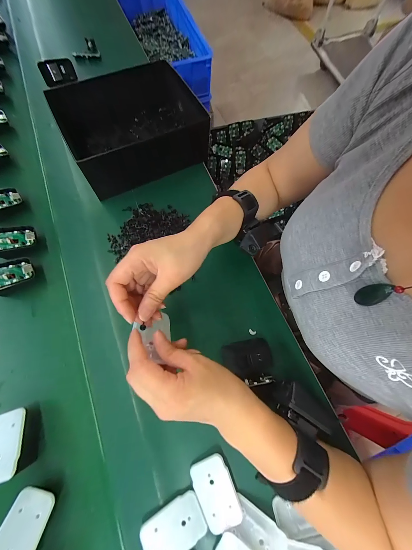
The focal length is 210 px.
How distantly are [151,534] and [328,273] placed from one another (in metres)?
0.339

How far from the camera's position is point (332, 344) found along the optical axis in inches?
8.38

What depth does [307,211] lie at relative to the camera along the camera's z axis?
248 millimetres

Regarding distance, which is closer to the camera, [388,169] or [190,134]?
[388,169]

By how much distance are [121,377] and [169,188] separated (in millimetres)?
351

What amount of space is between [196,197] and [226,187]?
0.275m

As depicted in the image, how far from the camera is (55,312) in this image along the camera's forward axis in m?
0.332

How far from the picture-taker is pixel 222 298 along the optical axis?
334 millimetres

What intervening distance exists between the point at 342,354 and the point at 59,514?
359mm

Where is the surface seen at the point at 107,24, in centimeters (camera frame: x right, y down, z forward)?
(-28.6, -72.4, 61.2)

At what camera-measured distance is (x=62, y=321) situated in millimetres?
330

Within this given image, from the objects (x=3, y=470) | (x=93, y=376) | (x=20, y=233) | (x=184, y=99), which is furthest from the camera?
(x=184, y=99)

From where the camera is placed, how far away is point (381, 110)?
0.568 feet

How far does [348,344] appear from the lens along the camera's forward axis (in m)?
0.200

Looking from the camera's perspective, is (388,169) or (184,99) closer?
(388,169)

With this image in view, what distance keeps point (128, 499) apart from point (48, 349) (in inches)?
8.70

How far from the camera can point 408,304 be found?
161 millimetres

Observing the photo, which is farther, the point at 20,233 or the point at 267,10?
the point at 267,10

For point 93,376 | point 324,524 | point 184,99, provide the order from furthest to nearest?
point 184,99 > point 93,376 > point 324,524

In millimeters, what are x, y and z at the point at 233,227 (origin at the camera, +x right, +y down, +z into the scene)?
(36, -62, 279)

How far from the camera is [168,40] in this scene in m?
0.816

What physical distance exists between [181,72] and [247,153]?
38.3 cm

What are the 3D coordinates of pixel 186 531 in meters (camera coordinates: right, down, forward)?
(-0.021, 0.284, 0.235)
